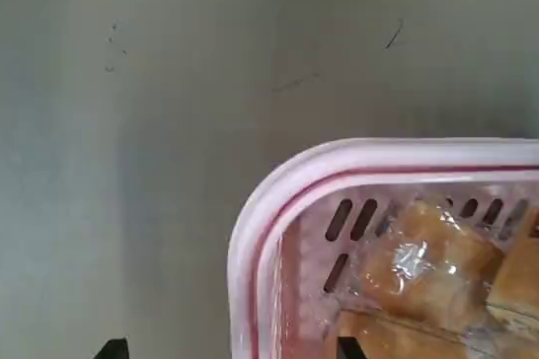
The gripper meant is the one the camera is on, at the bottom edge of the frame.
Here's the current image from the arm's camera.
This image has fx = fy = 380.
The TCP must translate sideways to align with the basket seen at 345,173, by 3.9 centimetres right.
